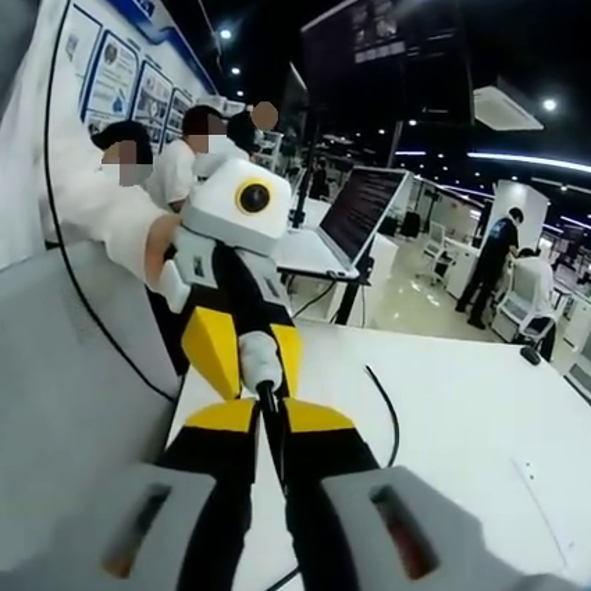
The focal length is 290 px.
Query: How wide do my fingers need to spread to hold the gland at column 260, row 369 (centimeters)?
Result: 1.8cm
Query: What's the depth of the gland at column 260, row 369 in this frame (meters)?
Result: 0.129m
